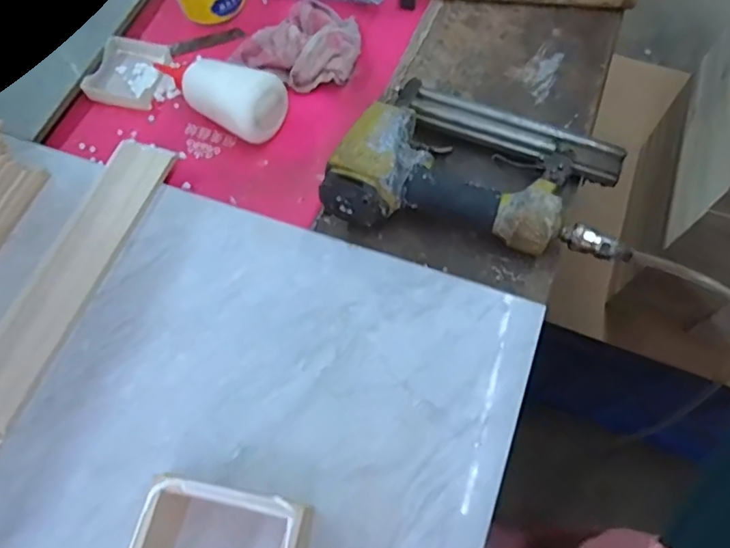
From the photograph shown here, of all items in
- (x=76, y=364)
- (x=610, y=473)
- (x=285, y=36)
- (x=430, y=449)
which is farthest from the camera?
(x=610, y=473)

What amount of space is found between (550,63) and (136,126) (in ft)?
1.423

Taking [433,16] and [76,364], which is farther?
[433,16]

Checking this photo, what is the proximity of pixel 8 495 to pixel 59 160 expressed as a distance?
301 mm

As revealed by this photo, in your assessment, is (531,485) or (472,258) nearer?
(472,258)

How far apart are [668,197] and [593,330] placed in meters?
0.193

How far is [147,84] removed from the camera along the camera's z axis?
0.585 m

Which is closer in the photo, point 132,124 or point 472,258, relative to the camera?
point 472,258

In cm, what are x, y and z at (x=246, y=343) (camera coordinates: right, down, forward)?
(-9.5, 5.6, 43.6)

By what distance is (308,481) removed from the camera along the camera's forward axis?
0.385 meters

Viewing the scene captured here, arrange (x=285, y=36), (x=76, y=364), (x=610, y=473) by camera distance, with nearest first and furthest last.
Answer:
1. (x=76, y=364)
2. (x=285, y=36)
3. (x=610, y=473)

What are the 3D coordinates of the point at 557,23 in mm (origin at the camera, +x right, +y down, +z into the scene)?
(207, -269, 583)

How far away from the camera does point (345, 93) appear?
1.838ft

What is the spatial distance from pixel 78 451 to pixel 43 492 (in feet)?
0.113

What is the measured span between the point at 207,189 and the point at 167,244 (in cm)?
7.4

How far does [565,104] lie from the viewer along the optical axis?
1.744 feet

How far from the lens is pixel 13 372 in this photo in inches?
17.22

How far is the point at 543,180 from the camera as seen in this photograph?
0.464 meters

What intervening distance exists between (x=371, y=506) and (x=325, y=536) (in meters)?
0.037

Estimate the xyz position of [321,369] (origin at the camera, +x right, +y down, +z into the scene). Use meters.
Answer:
(-0.034, 0.075, 0.423)

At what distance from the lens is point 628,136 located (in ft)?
2.711

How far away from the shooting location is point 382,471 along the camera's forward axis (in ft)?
1.280

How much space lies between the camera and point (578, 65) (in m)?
0.553
